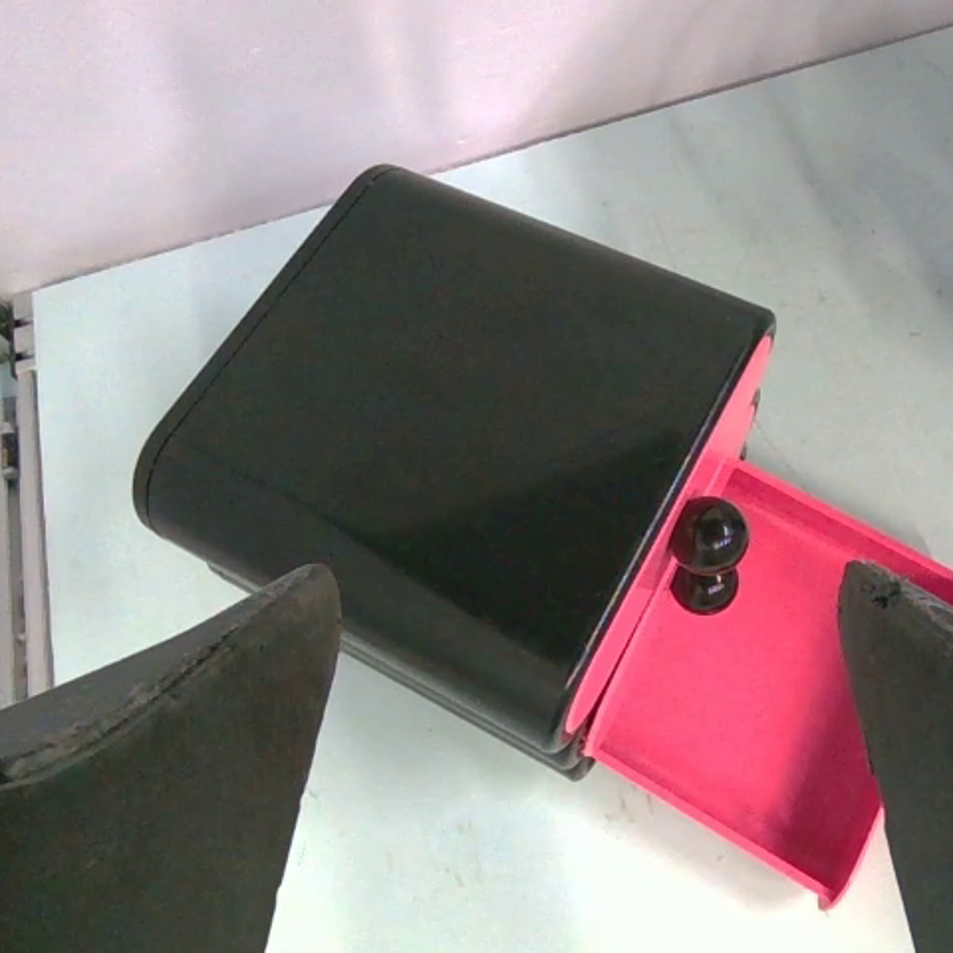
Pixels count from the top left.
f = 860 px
**Question:** From the wrist camera view, is the dark round at column 711, row 535 on the gripper's left side?
(1) No
(2) Yes
**Answer:** (1) No

